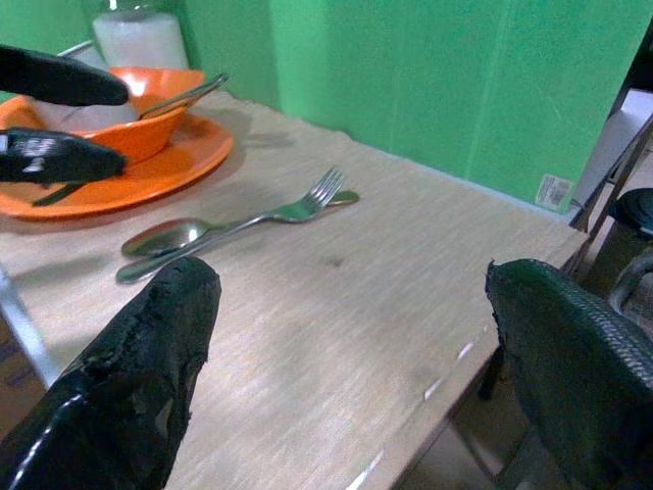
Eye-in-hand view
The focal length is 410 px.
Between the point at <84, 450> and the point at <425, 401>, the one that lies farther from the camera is the point at <425, 401>.
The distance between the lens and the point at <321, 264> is 11.6 inches.
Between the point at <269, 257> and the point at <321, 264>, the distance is 1.5 inches.
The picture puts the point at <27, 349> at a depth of 9.8 inches.
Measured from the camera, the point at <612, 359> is 2.4 inches away.
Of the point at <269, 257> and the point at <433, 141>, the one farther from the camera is the point at <433, 141>.
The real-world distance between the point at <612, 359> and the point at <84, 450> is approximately 3.0 inches.
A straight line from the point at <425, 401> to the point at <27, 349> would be 9.3 inches long.
